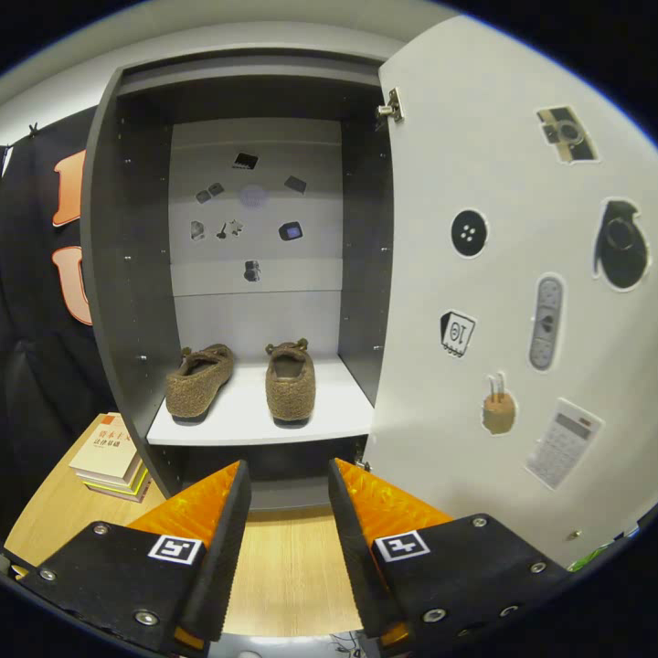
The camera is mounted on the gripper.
Q: Does the brown fuzzy shoe located at (291, 387) measure wider than 10 centimeters across?
A: Nope.
Q: Estimate how far from the lens the brown fuzzy shoe located at (291, 387) is. (in centimetres)
A: 41.8 centimeters.
